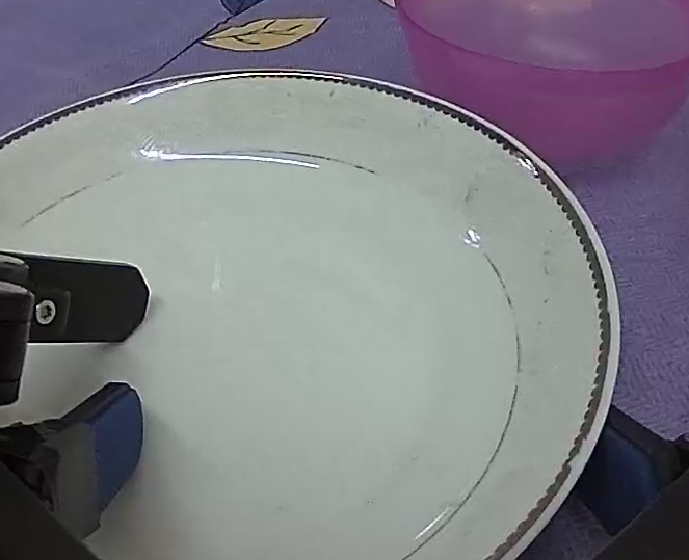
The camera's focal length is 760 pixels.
Can you tell me which is farther away, the spot at pixel column 72, row 143 or the spot at pixel column 215, row 488?
[a] the spot at pixel column 72, row 143 [b] the spot at pixel column 215, row 488
[a] the spot at pixel column 72, row 143

If I'm looking through this camera, how far away is the spot at pixel column 633, row 162?
[a] 227 mm [b] 105 mm [c] 155 mm
[a] 227 mm

Depth estimate for the spot at pixel column 647, row 446, please.
[a] 106 mm [b] 204 mm
[a] 106 mm

the spot at pixel column 645, row 373 further from lens than the spot at pixel column 602, row 109
[a] No [b] Yes
[a] No

Less than 100 mm between the lens and the spot at pixel column 681, row 133?
[a] Yes [b] No
[b] No

